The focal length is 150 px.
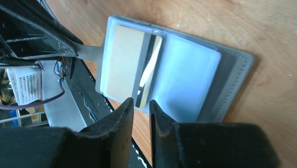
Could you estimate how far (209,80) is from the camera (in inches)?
4.34

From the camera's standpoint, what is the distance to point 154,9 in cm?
16.2

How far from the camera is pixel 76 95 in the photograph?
0.381 m

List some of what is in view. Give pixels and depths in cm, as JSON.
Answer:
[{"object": "tan card", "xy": [126, 66], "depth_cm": 16.8}]

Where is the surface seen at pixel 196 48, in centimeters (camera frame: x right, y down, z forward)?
(3.8, -2.7, 11.6)

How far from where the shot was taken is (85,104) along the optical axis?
0.338 m

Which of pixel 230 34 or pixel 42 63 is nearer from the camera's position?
pixel 230 34

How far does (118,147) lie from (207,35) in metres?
0.108

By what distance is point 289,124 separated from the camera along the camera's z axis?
9.3 centimetres

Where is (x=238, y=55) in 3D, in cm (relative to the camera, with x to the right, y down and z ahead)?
(6.4, -1.9, 10.5)

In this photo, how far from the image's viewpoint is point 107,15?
0.767 feet

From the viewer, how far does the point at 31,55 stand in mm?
181

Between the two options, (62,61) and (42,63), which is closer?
(62,61)

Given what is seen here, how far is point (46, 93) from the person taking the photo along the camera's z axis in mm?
717

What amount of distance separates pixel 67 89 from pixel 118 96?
1.036ft

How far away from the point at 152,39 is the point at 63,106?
47.1 cm

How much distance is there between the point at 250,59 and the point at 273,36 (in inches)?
0.70

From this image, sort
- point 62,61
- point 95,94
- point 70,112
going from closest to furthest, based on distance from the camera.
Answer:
point 95,94
point 62,61
point 70,112
